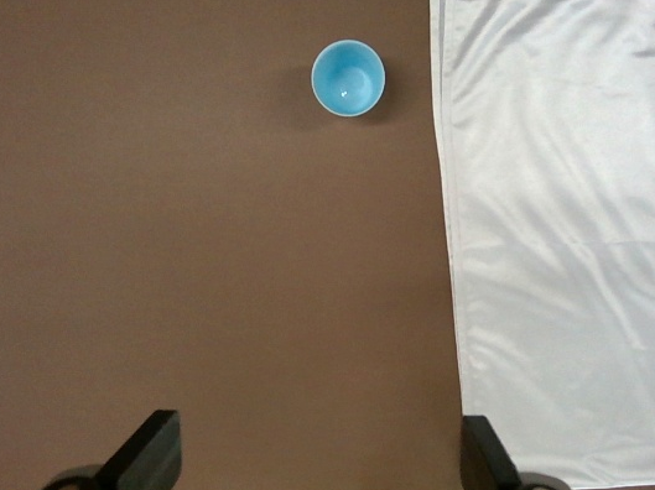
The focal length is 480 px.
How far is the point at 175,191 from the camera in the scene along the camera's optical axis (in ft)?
2.045

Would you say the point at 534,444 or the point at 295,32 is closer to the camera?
the point at 295,32

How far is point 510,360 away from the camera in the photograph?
0.624 meters

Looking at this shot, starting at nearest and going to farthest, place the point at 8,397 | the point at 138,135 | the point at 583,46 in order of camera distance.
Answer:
the point at 583,46, the point at 138,135, the point at 8,397

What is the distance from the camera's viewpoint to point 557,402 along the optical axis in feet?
2.062

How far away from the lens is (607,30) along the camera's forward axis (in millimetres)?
544

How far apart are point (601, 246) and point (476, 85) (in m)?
0.256

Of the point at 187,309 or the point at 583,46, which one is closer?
the point at 583,46

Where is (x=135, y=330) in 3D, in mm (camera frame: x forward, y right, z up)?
(661, -260, -117)

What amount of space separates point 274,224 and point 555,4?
42.3cm

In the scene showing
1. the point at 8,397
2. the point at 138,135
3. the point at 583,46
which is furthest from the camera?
the point at 8,397

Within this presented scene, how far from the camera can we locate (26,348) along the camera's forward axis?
26.73 inches

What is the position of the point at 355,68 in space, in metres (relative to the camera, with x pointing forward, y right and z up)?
(0.572, 0.034, 0.209)

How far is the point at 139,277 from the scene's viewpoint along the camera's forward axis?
0.647 m

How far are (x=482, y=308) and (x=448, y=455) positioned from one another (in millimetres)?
219

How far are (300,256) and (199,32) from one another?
29.7cm

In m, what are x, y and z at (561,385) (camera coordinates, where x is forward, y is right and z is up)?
(0.624, 0.315, -0.190)

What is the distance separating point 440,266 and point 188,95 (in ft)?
1.245

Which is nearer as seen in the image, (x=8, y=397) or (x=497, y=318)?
(x=497, y=318)

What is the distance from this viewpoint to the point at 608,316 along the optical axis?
0.602m

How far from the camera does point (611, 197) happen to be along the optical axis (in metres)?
0.576

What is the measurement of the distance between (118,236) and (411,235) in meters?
0.382

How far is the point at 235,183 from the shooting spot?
0.616 m
